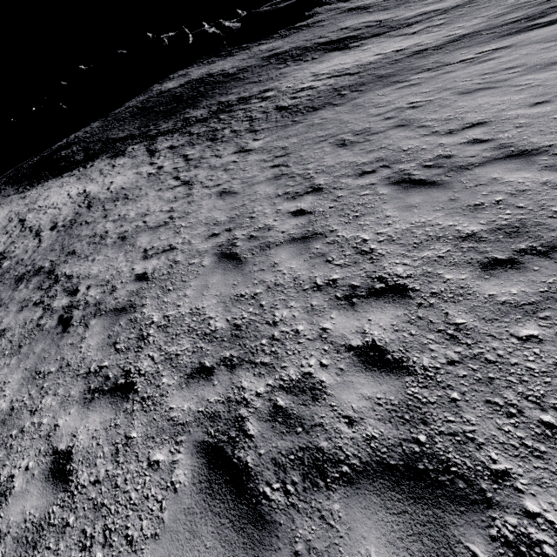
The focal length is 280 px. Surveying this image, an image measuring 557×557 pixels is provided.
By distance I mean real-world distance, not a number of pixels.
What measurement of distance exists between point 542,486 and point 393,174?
5.77m

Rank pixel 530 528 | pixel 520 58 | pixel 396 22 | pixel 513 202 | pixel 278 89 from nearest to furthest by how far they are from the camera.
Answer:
pixel 530 528 → pixel 513 202 → pixel 520 58 → pixel 278 89 → pixel 396 22

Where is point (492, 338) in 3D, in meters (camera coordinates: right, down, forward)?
(2.18, 0.62, 2.84)

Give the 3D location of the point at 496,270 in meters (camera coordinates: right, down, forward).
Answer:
(2.68, -0.10, 3.42)

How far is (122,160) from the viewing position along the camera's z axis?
21859mm

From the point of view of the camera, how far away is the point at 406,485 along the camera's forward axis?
2223 mm

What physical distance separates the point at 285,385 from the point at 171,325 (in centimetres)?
259

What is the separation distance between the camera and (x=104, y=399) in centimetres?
412

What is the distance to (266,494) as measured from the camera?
2.51m

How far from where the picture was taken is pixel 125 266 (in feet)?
25.0

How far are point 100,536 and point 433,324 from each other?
408 centimetres

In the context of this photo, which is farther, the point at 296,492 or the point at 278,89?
the point at 278,89

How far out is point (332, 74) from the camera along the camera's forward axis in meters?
19.8

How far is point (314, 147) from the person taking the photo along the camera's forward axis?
32.2ft

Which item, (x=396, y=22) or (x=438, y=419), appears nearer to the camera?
(x=438, y=419)

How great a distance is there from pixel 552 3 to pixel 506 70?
11.9 metres

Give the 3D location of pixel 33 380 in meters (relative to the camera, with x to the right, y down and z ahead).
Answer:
(-4.48, 1.87, 5.09)

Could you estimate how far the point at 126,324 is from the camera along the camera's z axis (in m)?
5.43

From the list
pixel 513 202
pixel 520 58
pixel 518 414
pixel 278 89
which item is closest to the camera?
pixel 518 414

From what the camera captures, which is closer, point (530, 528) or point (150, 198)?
point (530, 528)

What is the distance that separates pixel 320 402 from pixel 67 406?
397 centimetres

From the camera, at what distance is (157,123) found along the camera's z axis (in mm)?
29188

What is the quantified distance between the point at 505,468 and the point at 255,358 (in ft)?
8.57
